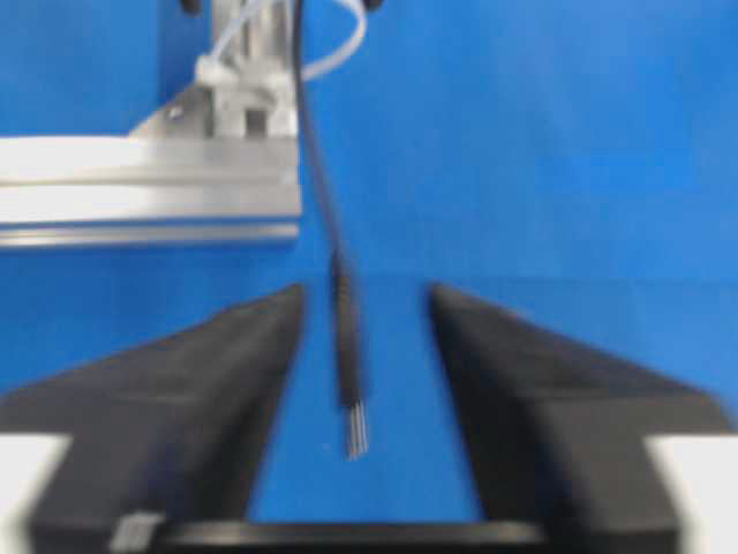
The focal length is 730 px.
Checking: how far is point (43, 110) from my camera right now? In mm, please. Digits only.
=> 276
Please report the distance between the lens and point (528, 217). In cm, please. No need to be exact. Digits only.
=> 29
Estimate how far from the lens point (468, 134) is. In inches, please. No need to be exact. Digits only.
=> 12
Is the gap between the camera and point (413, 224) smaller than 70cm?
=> yes
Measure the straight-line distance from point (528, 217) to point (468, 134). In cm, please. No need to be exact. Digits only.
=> 4
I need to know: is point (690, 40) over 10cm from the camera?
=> yes
